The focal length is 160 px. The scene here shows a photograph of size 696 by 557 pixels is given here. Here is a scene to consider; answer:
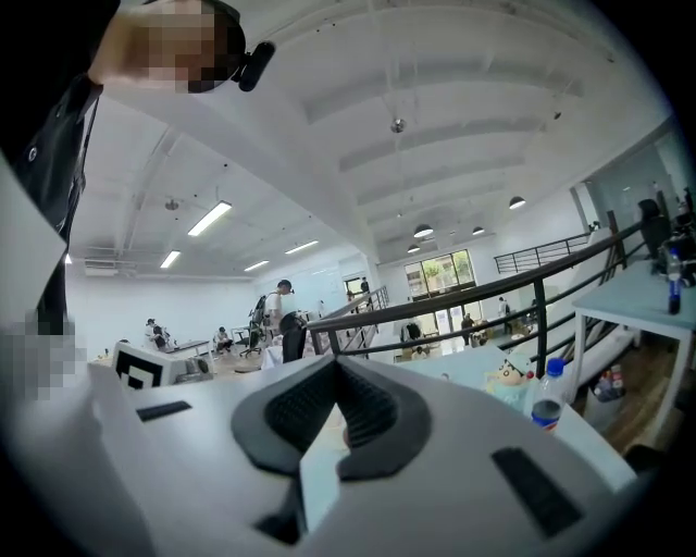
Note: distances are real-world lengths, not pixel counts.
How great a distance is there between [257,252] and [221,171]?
13.488ft

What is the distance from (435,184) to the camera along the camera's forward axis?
4138 millimetres

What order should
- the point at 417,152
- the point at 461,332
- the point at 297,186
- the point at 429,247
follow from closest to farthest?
1. the point at 461,332
2. the point at 297,186
3. the point at 417,152
4. the point at 429,247

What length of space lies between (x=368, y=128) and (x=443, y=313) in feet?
25.370

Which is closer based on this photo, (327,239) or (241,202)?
(241,202)

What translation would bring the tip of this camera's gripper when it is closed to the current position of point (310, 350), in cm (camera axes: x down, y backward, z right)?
(88.6, -185.9, -39.1)

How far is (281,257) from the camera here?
614.5cm

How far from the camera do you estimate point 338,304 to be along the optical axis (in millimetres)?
5718

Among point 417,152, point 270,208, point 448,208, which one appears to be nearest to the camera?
point 417,152

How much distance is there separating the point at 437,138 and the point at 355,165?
190.9 centimetres

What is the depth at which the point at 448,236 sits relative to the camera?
5907mm

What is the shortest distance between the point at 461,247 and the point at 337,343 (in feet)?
22.955

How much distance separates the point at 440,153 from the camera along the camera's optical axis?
9.970ft

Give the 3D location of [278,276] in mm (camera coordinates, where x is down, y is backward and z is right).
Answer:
(-4, -6111, -2426)

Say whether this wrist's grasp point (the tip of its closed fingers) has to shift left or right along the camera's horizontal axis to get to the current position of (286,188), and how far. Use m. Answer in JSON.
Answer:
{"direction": "left", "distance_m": 0.477}

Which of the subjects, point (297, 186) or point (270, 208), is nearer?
point (297, 186)

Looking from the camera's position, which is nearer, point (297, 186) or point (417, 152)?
point (297, 186)

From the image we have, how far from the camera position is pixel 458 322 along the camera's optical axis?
6645mm

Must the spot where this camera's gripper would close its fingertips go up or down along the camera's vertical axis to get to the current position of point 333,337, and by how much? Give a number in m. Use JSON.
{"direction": "down", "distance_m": 0.361}

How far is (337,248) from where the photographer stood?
5.916 meters

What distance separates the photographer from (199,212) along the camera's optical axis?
9.592 ft

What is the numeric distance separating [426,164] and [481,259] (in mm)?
4695

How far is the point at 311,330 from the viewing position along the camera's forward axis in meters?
1.124

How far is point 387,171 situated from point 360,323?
3989 mm

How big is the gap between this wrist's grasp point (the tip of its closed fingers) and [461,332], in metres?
1.128

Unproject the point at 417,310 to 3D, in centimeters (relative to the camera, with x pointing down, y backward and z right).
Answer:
(19.5, -89.4, 43.7)

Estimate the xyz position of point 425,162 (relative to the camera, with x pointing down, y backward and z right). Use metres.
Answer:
(-2.847, -3.342, 2.088)
